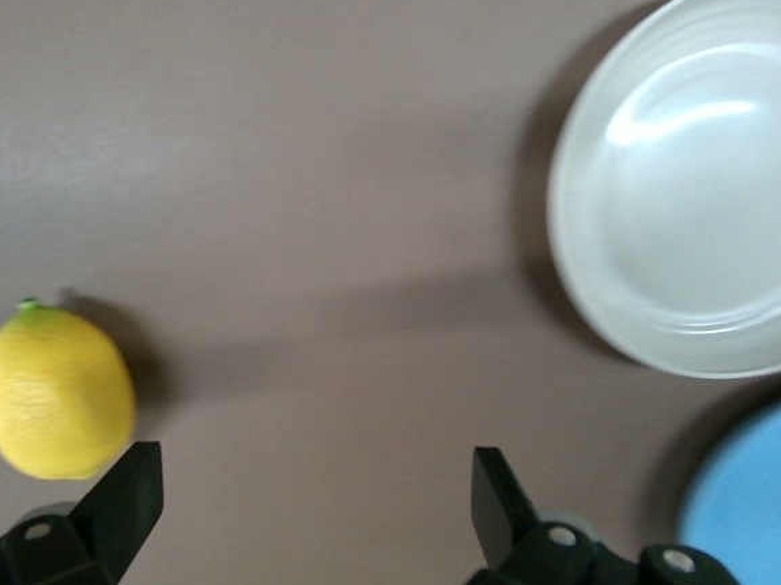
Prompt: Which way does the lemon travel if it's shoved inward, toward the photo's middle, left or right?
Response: right

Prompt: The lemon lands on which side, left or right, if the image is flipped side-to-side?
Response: right

